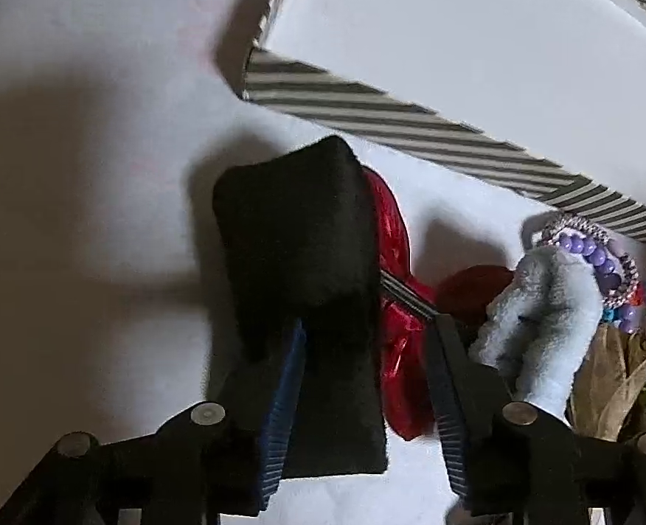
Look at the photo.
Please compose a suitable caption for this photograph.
A gripper reaches toward a small assortment of soft and shiny accessories on a pale surface.
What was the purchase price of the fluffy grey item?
The photograph cannot indicate its price.
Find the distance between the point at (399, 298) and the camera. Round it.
around 16 cm
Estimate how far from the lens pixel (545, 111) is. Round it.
around 22 cm
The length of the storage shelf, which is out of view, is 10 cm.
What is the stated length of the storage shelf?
10 cm.
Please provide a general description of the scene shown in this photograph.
A dark two-jawed gripper is positioned over a pale surface, with a black fabric-like object and a shiny red item near its jaws. To the right lie a fluffy light grey loop, beaded bands and a brown item. A white tray or box with a striped border occupies the upper right.
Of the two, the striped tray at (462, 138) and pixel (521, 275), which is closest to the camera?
pixel (521, 275)
